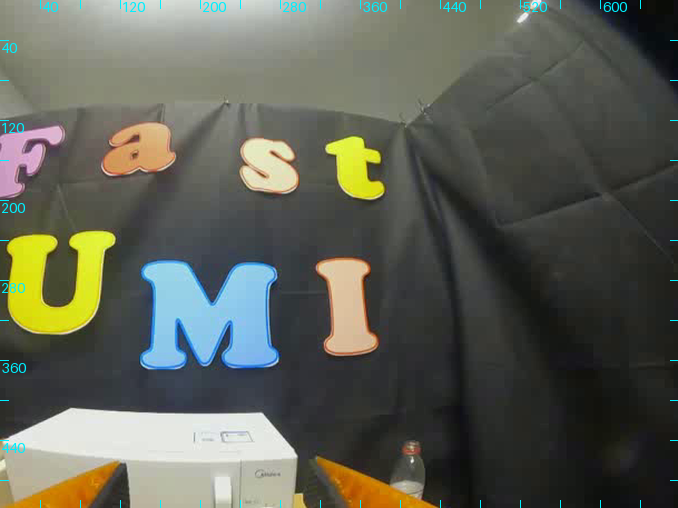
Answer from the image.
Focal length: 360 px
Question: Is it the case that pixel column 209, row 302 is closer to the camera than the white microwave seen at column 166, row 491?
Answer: Nope.

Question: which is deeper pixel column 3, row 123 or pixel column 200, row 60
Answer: Pixel column 200, row 60.

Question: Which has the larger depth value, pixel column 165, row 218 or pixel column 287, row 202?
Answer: Pixel column 287, row 202.

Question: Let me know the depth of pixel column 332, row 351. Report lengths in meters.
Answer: Approximately 0.889 m.

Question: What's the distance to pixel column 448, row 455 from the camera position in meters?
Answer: Approximately 0.823 m.

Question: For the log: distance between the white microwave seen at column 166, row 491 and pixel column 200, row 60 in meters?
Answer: Approximately 2.311 m.

